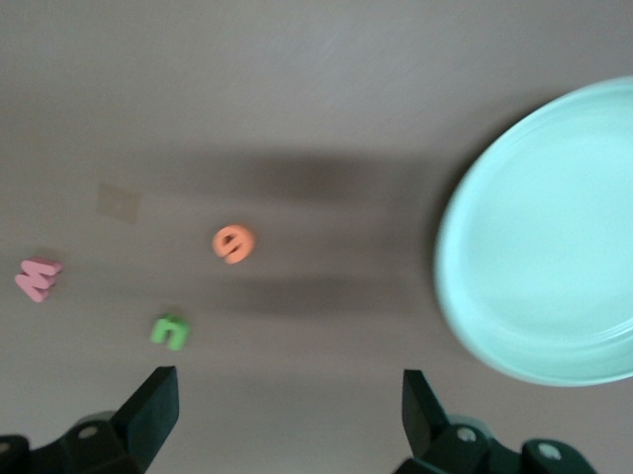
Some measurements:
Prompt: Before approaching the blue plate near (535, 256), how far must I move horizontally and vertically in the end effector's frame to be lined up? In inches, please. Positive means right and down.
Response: 6.3, -1.4

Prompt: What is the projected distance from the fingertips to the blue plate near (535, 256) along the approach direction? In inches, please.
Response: 3.9

